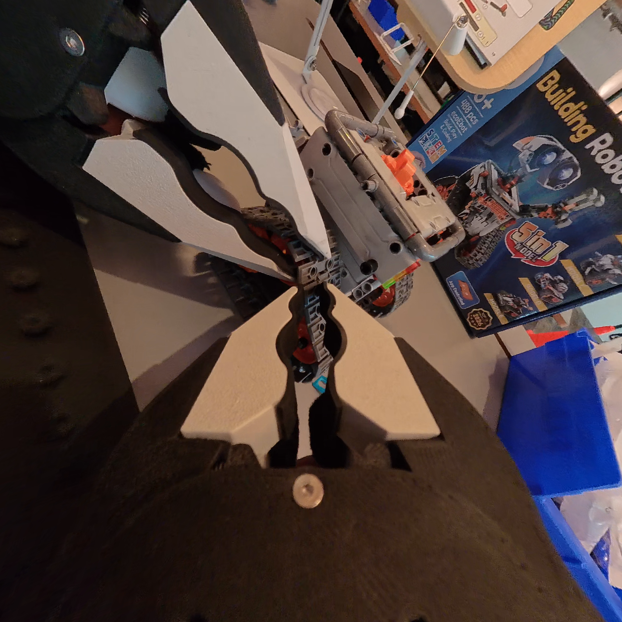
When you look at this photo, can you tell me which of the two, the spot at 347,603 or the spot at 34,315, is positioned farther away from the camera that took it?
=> the spot at 34,315
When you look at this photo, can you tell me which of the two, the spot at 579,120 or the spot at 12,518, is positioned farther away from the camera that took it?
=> the spot at 579,120
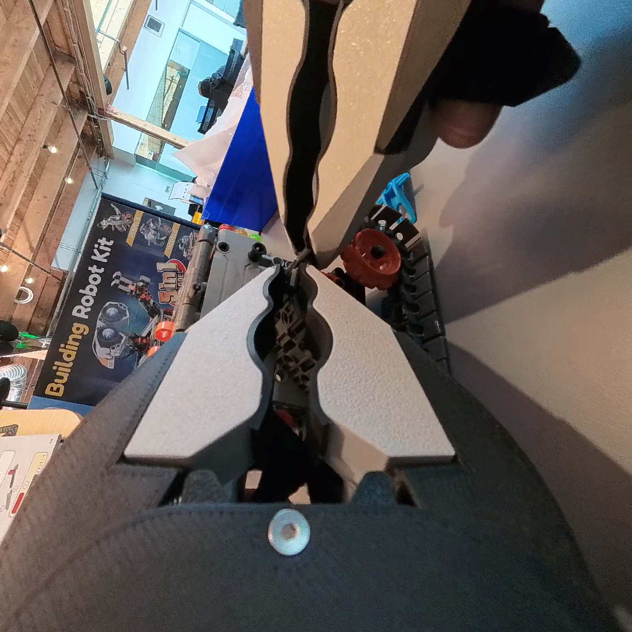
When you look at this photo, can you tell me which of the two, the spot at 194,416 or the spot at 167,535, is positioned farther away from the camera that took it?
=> the spot at 194,416
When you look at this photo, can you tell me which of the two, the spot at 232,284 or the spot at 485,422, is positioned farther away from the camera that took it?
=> the spot at 232,284
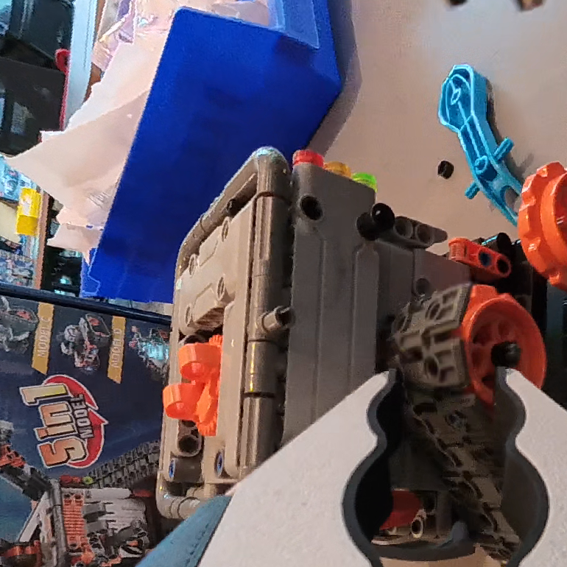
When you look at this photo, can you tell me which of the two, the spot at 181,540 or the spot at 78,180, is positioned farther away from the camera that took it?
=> the spot at 78,180
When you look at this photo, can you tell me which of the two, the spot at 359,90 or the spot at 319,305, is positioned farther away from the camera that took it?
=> the spot at 359,90
